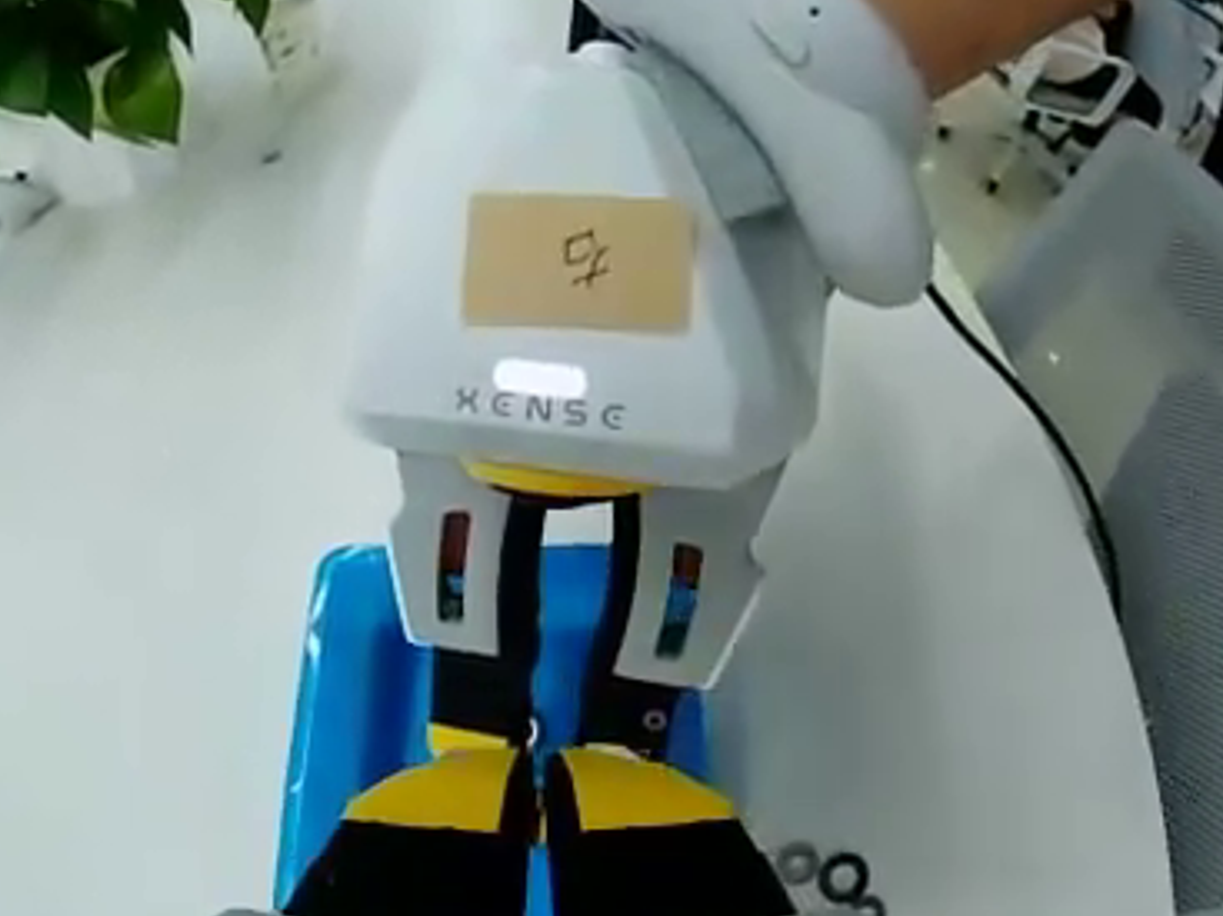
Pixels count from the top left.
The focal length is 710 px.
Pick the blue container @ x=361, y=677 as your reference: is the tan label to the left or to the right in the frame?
right

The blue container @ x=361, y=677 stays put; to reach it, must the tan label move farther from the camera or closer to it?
farther

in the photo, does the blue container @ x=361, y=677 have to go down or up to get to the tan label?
up

